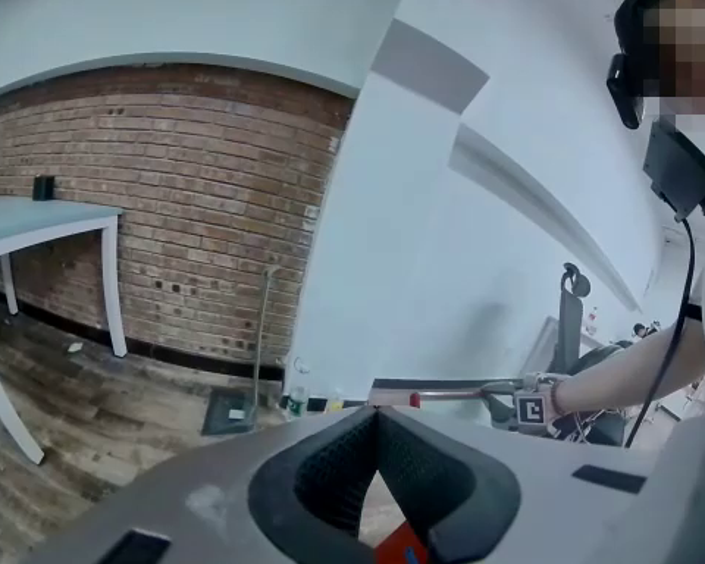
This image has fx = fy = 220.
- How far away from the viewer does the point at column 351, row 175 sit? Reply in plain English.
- That's 76.6 centimetres.
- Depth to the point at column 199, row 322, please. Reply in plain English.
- I'd say 98.2 centimetres.
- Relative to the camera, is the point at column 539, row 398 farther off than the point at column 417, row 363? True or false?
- false
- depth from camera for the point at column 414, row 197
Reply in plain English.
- 83.1 centimetres, roughly.
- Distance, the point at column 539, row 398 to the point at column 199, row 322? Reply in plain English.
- Estimated: 128.6 centimetres.
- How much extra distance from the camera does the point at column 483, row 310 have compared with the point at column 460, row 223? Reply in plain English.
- Roughly 21.2 centimetres.
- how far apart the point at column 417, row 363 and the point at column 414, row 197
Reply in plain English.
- About 100.1 centimetres.
